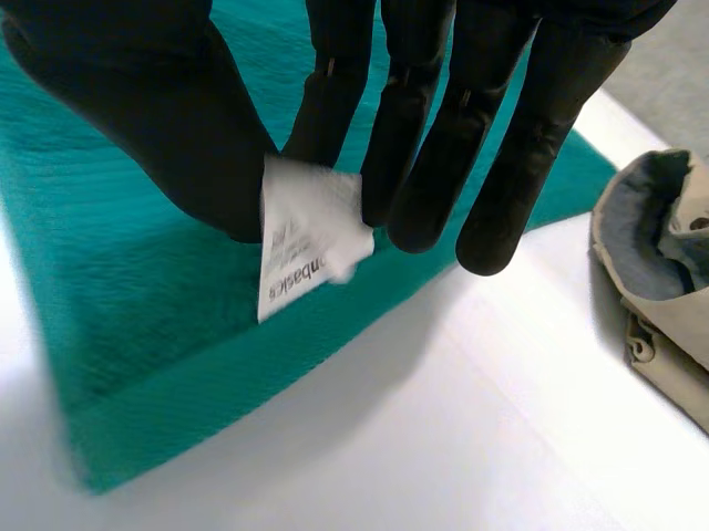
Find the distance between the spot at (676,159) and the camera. 277 mm
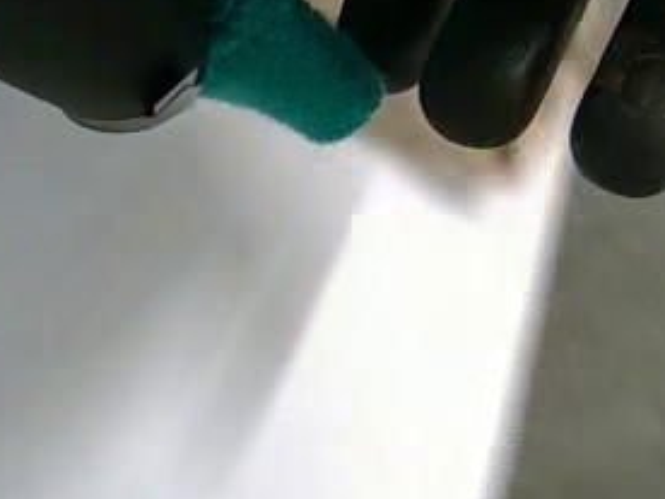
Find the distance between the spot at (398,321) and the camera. 271 mm
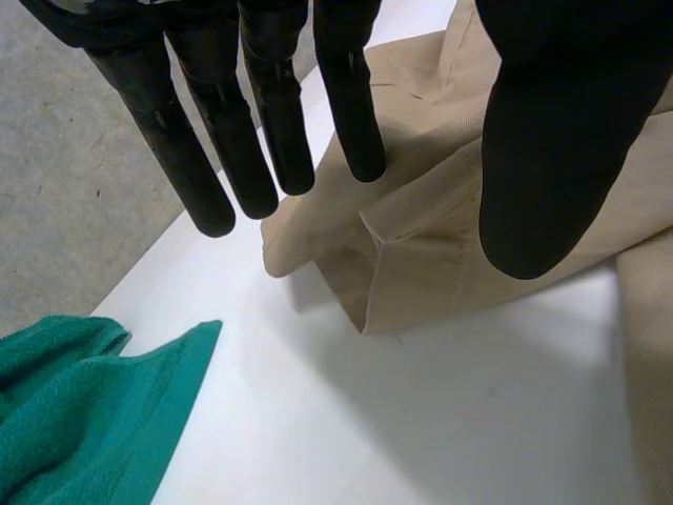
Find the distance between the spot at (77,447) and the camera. 301 mm
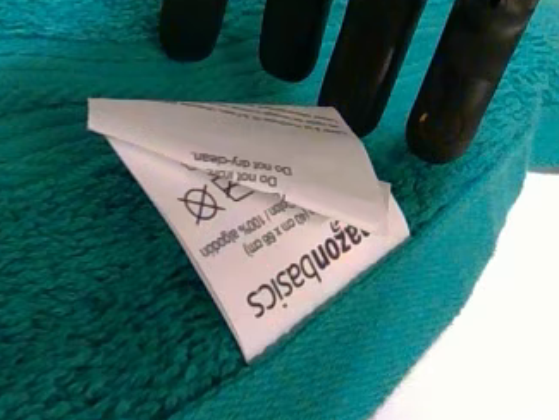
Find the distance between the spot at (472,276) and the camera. 165 mm
